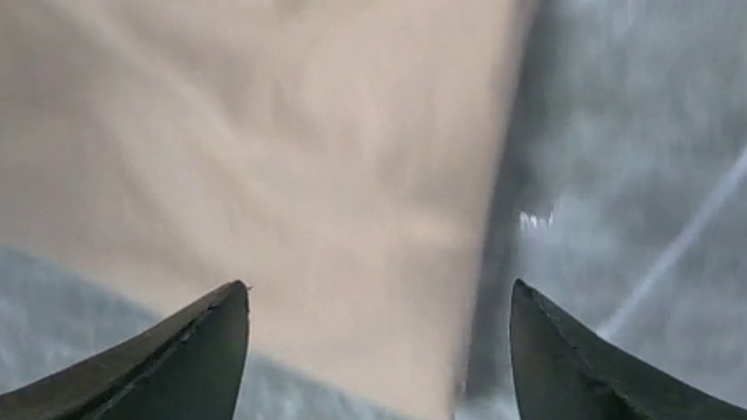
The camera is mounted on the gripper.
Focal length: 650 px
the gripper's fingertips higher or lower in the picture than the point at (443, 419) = higher
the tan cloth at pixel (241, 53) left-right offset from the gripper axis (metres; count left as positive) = +0.05
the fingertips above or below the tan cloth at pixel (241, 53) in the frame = below
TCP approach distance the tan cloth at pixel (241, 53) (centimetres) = 10
